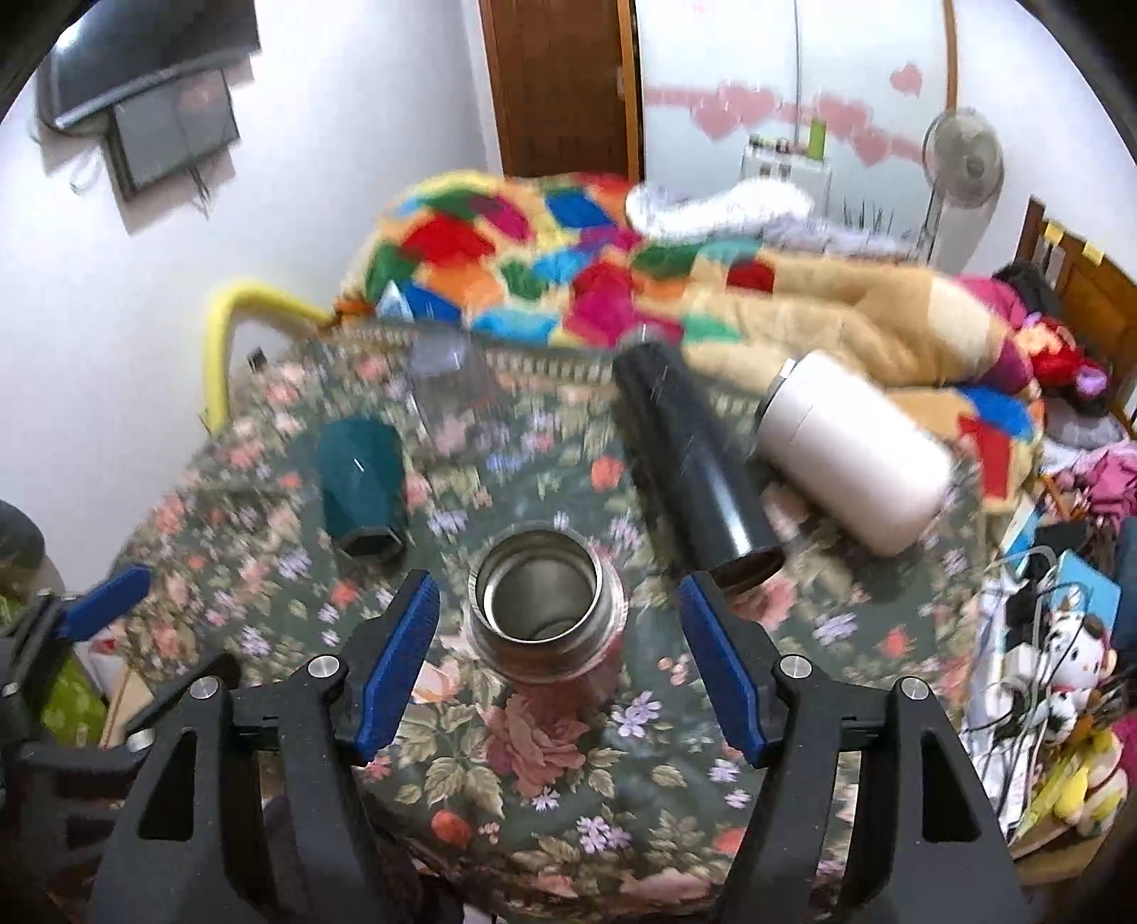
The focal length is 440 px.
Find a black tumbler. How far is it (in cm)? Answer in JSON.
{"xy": [696, 473], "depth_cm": 23.9}
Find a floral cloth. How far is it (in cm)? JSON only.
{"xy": [551, 803], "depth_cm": 18.3}
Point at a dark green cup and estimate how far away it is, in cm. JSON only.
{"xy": [357, 450], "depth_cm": 27.9}
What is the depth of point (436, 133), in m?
1.74
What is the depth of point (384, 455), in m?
0.29
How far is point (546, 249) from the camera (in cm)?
78.8
